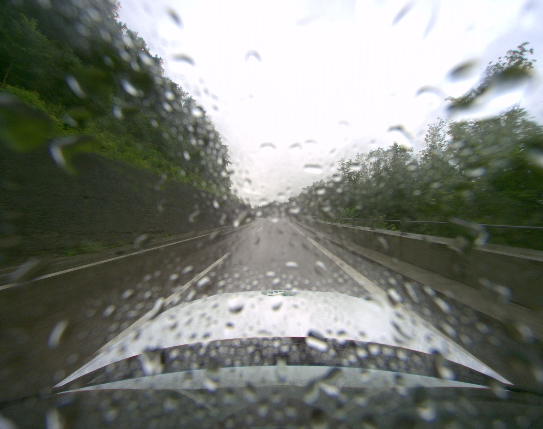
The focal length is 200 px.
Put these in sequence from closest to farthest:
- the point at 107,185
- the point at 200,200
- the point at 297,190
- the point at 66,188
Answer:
the point at 66,188, the point at 107,185, the point at 200,200, the point at 297,190

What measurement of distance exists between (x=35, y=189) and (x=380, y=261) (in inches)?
452

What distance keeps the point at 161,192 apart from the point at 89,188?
5.91 meters

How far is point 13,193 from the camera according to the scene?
20.7ft

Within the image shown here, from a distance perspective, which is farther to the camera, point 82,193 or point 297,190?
point 297,190

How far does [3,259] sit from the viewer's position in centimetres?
561

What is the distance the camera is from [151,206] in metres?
13.3

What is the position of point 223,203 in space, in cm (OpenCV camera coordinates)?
(-832, -152, 3240)

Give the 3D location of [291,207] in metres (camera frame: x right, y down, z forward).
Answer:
(3.12, -1.02, 38.78)

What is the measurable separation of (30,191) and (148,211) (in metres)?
5.89

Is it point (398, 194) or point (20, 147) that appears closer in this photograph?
point (20, 147)

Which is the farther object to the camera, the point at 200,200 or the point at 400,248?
the point at 200,200

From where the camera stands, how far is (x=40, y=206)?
6.93 metres

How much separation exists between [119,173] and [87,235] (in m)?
4.55

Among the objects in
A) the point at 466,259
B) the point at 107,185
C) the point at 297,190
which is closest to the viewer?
the point at 466,259

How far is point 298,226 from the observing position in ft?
127

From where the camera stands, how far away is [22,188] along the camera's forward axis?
6.61 m

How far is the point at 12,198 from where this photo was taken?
6.23m

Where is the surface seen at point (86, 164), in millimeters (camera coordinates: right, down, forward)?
(-8748, -2229, 9399)

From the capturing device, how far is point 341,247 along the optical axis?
8747 millimetres

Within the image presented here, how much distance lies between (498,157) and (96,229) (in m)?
14.3

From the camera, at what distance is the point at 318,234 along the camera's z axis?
47.0 ft

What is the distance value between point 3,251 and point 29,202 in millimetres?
1798
